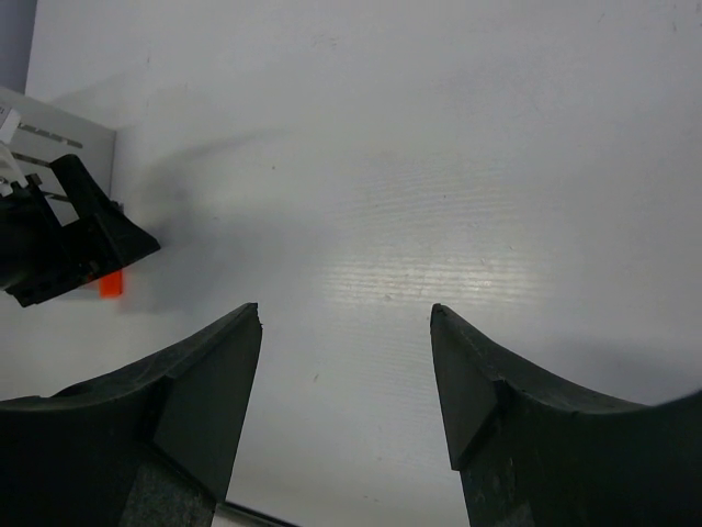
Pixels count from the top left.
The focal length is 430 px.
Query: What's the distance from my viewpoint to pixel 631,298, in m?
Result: 0.231 m, roughly.
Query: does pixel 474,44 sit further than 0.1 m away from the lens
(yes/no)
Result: yes
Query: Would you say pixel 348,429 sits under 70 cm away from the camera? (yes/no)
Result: yes
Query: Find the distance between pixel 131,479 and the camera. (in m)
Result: About 0.068 m from the camera.
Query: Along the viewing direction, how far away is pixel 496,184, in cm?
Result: Somewhere near 27.5 cm.
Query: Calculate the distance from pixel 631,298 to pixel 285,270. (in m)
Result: Around 0.240 m.
